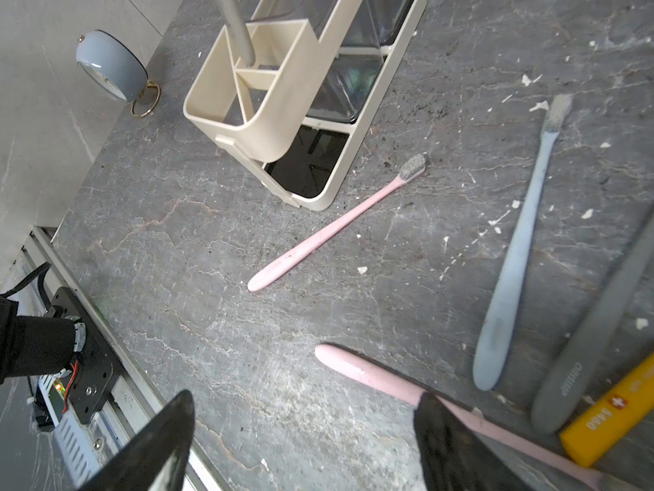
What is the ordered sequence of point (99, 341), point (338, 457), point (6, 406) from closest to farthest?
point (338, 457) → point (99, 341) → point (6, 406)

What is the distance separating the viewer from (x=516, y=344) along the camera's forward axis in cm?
17.8

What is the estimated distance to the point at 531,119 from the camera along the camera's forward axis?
0.688 feet

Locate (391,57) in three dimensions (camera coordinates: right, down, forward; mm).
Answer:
(57, -158, 252)

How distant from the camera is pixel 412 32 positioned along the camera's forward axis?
0.873 ft

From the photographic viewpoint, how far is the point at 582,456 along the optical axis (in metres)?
0.149

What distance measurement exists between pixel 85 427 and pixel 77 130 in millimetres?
490

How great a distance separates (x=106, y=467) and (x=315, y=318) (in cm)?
17.4

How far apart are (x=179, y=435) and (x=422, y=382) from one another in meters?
0.158

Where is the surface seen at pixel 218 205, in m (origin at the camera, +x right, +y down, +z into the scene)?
(-0.126, -0.043, 0.310)

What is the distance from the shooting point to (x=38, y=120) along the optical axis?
448 millimetres

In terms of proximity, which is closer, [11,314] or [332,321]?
[332,321]

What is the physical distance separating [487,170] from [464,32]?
127 mm

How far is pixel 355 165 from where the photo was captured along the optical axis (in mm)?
255

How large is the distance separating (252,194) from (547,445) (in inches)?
11.39

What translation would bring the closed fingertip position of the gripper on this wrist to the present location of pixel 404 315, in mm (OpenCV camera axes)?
(62, -3, 110)

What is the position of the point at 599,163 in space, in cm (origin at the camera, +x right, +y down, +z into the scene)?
(17.3, -4.9, 18.8)

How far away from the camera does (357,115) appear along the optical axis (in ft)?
0.813

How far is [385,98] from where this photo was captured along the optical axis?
261 millimetres

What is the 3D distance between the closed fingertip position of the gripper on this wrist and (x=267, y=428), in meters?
0.158

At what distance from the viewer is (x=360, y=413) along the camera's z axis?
198mm

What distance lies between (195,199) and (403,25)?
276 millimetres

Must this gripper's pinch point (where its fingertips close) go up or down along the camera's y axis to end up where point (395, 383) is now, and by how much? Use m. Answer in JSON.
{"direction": "down", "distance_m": 0.036}

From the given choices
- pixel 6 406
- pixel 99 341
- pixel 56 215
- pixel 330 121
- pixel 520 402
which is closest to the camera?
pixel 520 402

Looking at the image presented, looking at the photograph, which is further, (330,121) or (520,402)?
(330,121)

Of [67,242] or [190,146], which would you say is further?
[67,242]

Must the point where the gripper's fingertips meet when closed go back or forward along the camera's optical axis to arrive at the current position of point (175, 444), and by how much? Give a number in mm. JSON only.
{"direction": "back", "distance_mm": 18}
